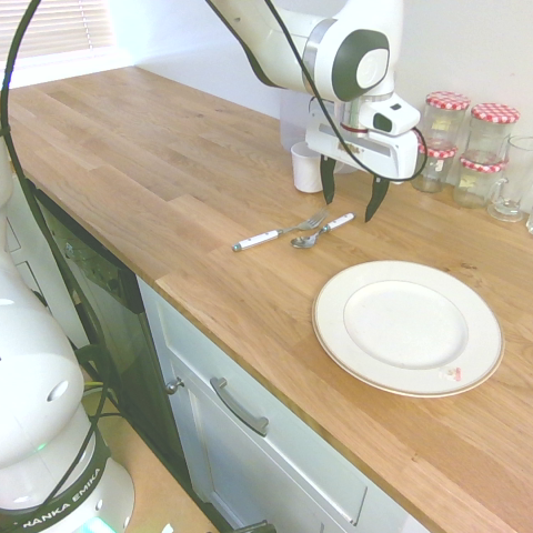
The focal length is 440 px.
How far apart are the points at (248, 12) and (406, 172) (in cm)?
31.2
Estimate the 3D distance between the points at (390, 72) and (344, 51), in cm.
13.1
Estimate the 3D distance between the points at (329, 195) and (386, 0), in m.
0.325
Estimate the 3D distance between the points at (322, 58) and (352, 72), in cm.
4.0
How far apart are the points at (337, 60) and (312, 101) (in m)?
0.215
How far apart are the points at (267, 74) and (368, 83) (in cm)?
13.9
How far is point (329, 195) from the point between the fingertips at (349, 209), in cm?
4.4
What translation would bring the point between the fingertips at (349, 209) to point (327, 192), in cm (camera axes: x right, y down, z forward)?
-4.0, -3.1, 0.3
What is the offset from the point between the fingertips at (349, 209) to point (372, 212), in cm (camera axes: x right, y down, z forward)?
3.5, 1.1, -3.9
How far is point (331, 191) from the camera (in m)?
0.792
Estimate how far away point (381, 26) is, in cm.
55.1
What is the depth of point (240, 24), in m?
0.518
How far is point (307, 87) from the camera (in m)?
0.564
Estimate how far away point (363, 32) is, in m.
0.517
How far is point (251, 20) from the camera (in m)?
0.523
